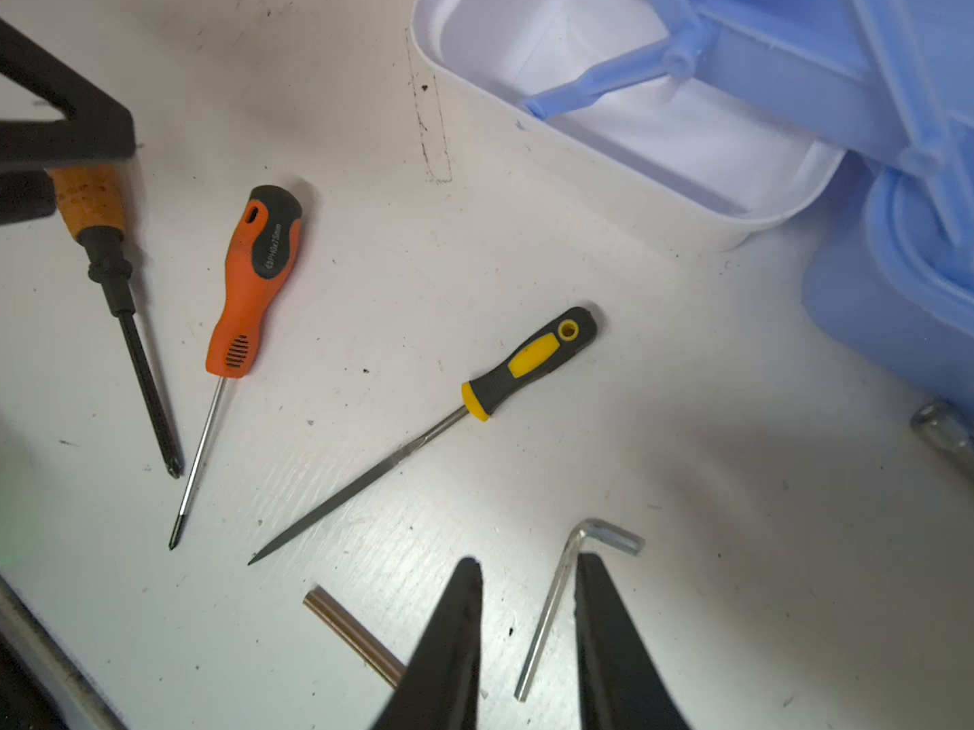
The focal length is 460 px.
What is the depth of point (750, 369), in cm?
18.1
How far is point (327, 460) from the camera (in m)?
0.200
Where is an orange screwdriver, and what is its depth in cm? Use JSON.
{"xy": [264, 240], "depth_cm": 20.6}
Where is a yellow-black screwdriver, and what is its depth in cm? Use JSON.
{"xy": [568, 334], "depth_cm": 18.8}
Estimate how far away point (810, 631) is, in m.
0.160
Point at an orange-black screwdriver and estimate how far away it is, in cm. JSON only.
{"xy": [87, 195], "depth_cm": 22.8}
